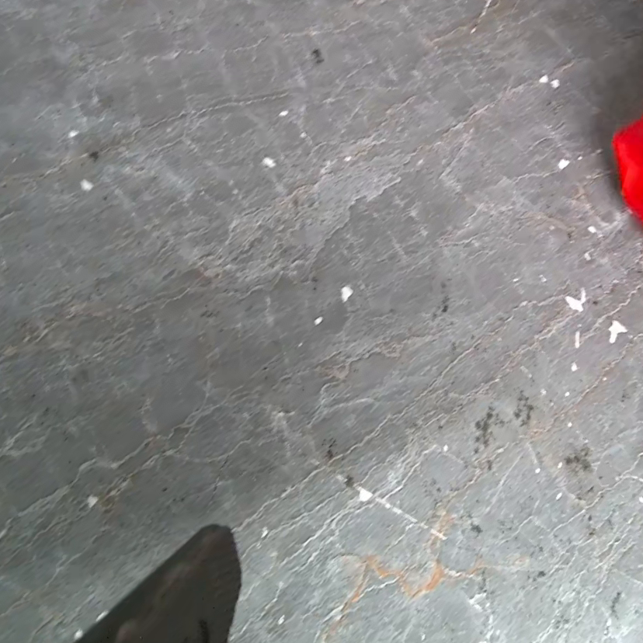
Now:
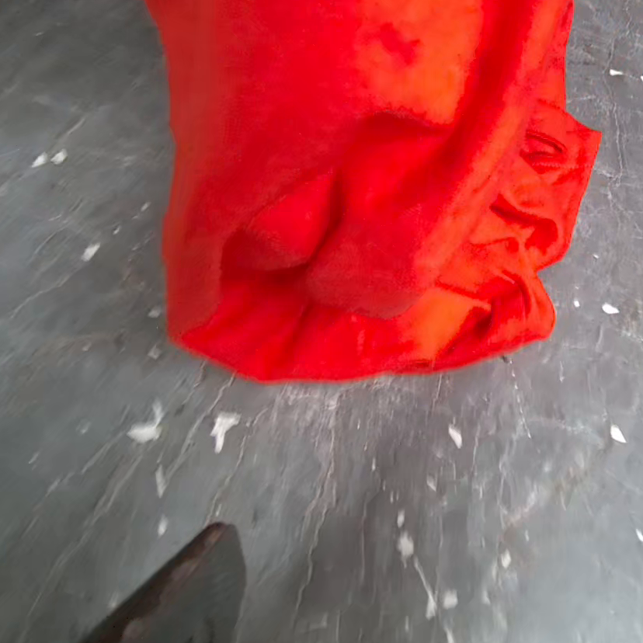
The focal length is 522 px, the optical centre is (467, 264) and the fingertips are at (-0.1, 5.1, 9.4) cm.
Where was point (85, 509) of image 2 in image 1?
[536, 328]
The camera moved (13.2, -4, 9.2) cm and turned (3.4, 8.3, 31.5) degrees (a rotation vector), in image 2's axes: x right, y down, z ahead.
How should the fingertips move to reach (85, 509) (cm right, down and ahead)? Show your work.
In image 1: (536, 328)
Lens distortion: small
Without the rotation = (536, 328) rotated by (-3.4, -8.3, -31.5) degrees = (495, 332)
Shift in x = 495 − 85 = 410 px
Pixels from centre = 495 − 467 = 28 px
Depth = (focal length × move right − pixels from centre × move ahead) ÷ shift = (522 × 13.2 − 28 × 9.2) ÷ 410 = (6890.4 − 257.6) ÷ 410 = 6632.8 ÷ 410 = 16.2 cm
Right of the camera ≈ -11.9 cm
Down from the camera ≈ 7.1 cm
From the fingertips = (right, down, depth) − fingertips = (-11.9, 7.1, 16.2) − (-0.1, 5.1, 9.4) = (-11.8, 2.0, 6.8) cm
Would closing now pinch that exact spot? no
